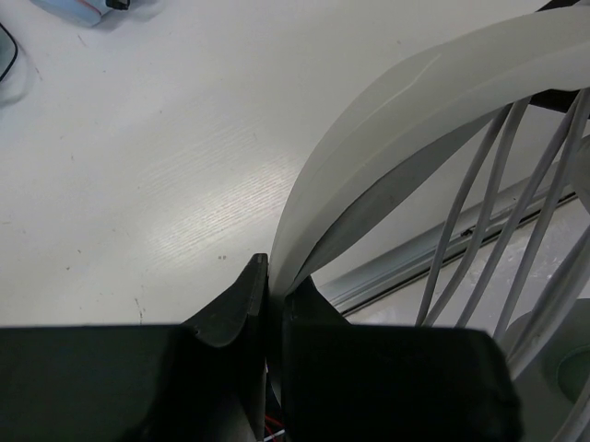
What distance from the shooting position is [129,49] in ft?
1.329

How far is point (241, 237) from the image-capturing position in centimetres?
41.4

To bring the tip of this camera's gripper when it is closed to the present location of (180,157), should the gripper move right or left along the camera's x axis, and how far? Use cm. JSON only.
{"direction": "left", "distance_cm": 12.4}

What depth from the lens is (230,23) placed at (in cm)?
39.6

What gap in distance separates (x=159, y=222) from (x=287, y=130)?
18.0 cm

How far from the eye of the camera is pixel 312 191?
94 mm

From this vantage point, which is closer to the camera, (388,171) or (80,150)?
(388,171)

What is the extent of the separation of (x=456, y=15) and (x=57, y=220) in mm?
506

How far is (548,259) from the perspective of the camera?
0.386m

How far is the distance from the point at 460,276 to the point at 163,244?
33.5cm

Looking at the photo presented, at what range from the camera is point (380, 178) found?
0.086 metres

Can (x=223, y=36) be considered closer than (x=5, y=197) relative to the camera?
Yes

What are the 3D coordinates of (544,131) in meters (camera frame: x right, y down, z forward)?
(0.267, -0.100, 0.384)

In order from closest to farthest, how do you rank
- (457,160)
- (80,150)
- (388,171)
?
(388,171)
(457,160)
(80,150)

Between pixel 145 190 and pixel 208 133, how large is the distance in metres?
0.099

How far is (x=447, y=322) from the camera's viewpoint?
1.310 ft

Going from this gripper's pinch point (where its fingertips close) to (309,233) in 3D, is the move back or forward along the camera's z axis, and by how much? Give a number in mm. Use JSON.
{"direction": "back", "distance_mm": 56}

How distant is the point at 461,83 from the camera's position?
0.075 m

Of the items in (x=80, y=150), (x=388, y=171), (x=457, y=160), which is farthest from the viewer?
(x=80, y=150)

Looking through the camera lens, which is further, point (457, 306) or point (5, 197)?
point (5, 197)

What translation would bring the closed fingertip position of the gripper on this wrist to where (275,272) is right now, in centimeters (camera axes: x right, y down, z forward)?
(0.0, -0.3, -4.6)

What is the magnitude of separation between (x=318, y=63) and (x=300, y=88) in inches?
1.34

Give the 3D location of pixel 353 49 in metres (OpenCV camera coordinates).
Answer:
(0.063, -0.190, 0.390)

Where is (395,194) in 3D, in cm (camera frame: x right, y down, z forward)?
(2.7, -0.8, 9.8)

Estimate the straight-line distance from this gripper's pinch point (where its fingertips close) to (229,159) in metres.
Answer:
0.282

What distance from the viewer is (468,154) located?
1.283 ft

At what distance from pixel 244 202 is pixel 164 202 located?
94 millimetres
